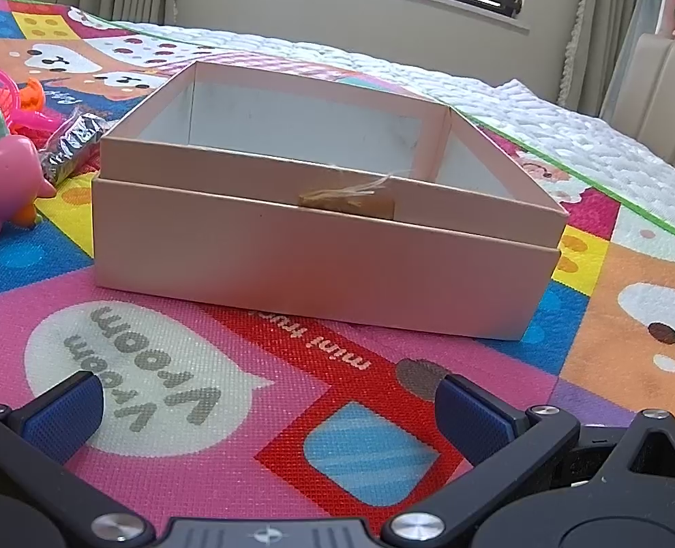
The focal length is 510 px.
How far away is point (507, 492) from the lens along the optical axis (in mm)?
67

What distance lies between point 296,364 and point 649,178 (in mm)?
816

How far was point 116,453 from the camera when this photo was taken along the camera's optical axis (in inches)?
5.15

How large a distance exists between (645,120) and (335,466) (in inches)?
62.61

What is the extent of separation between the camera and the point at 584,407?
7.51 inches

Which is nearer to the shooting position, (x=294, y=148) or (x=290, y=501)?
(x=290, y=501)

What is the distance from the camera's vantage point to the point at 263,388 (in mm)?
170

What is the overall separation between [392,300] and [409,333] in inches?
0.76

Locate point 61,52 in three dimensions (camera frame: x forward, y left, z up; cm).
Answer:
(59.9, 38.7, 32.0)

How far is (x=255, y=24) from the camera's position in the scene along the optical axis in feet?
6.49

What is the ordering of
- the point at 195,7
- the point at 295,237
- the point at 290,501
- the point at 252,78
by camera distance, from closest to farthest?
1. the point at 290,501
2. the point at 295,237
3. the point at 252,78
4. the point at 195,7

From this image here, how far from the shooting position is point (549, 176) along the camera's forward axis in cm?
46.3

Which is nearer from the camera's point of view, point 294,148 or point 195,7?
point 294,148

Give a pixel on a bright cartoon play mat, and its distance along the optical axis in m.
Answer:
[191,397], 0.158 m

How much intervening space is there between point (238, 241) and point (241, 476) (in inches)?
3.47

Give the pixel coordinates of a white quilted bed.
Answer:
(670, 165)

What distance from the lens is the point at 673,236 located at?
372 millimetres

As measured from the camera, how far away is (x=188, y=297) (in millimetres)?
199

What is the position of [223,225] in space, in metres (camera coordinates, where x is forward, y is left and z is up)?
(0.183, 0.042, 0.018)
